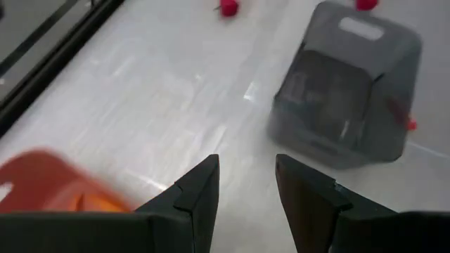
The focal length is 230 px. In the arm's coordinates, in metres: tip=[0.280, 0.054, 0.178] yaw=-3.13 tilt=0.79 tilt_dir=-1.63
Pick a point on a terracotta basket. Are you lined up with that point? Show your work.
Terracotta basket: at (48, 184)
Going straight down, the gripper lands at: (225, 208)
Offset right in the picture: about -0.200 m
Offset up in the picture: about 0.021 m
Picture right, in the arm's axes = (cos(yaw), sin(yaw)) = (cos(-3.13), sin(-3.13)) = (-1.000, -0.012)
Picture up, in the arm's axes = (-sin(yaw), cos(yaw)) = (0.012, -1.000)
Move = offset right * picture right + offset up * picture up = -0.200 * (-1.000, -0.012) + 0.021 * (0.012, -1.000) = (0.200, -0.019) m
Target = tip + move = (0.280, 0.054) + (0.200, -0.019) = (0.480, 0.035) m
Distance to move = sqrt(0.200^2 + (-0.019)^2) = 0.201 m
Lined up (within 0.02 m)? 0.201 >= 0.02, so no
